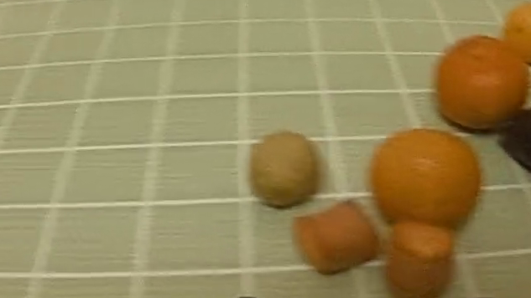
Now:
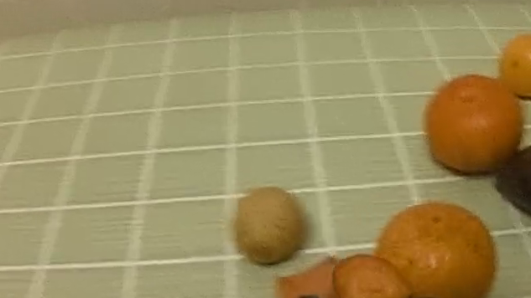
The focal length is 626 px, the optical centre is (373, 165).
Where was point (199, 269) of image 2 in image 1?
[214, 210]
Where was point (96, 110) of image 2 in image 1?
[106, 56]
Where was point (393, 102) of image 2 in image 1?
[400, 60]
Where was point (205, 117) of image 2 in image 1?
[217, 66]
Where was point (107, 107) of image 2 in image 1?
[118, 54]
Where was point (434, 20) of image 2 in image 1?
out of view
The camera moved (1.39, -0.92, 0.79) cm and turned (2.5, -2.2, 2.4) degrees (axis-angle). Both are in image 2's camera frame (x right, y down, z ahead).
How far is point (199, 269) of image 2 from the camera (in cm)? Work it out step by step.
Same point in image 1: (214, 210)
Lens distortion: too large to triangulate
Depth by eye ≈ 21.9 cm
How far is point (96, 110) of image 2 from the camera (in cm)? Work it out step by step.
Same point in image 1: (106, 56)
Lens distortion: too large to triangulate
Depth by eye ≈ 29.6 cm
